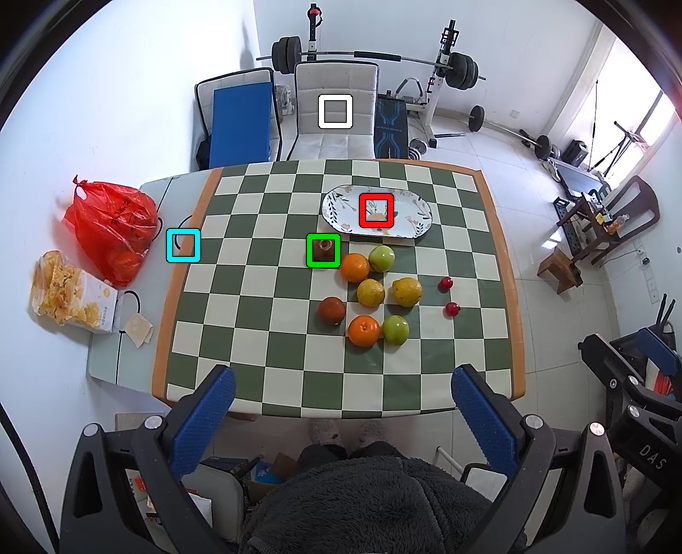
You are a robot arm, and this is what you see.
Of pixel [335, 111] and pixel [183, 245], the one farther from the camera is pixel [335, 111].
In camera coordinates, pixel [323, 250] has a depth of 0.547m.
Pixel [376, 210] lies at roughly 0.648m from the camera.
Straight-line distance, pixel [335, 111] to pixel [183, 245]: 1.012m.
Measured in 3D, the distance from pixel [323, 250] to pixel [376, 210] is 0.203m.
